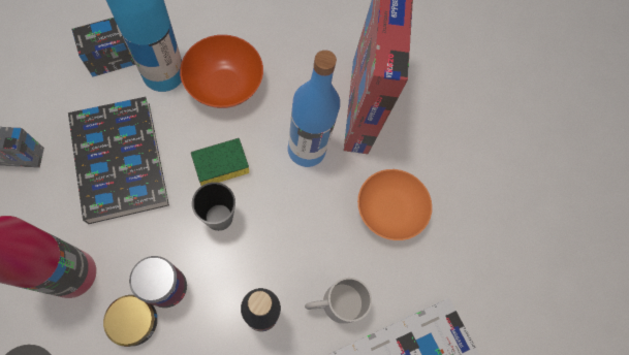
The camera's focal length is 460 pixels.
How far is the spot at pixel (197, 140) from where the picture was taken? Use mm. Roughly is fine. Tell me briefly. Somewhere near 904 mm.
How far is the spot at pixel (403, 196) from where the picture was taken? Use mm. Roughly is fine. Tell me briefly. Somewhere near 901 mm.
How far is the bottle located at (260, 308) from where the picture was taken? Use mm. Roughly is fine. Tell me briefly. Somewhere near 585 mm.
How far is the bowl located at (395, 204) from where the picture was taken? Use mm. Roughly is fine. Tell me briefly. Somewhere near 894 mm.
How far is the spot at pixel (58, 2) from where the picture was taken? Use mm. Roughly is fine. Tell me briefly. Somewhere near 983 mm.
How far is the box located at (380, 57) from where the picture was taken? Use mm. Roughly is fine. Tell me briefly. Somewhere near 687 mm.
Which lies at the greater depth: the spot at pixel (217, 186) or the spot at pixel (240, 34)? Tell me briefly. The spot at pixel (240, 34), by depth.
